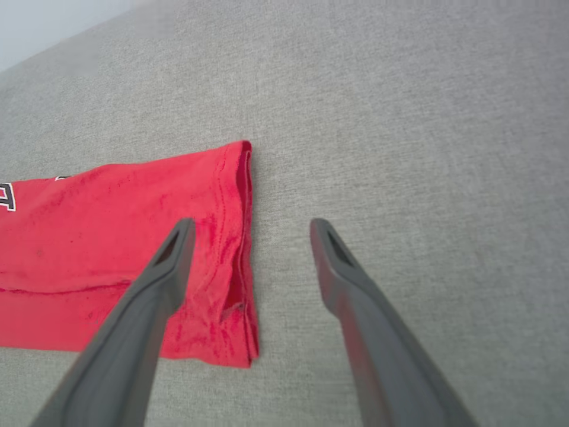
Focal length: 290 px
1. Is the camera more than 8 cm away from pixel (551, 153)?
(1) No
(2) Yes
(2)
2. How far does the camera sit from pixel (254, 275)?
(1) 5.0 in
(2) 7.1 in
(2)
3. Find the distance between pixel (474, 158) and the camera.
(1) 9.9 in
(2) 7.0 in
(2)
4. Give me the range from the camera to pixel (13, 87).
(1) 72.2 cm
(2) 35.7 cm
(2)
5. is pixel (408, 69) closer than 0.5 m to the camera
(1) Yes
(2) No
(1)
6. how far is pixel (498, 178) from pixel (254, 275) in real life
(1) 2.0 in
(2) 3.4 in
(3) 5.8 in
(3)
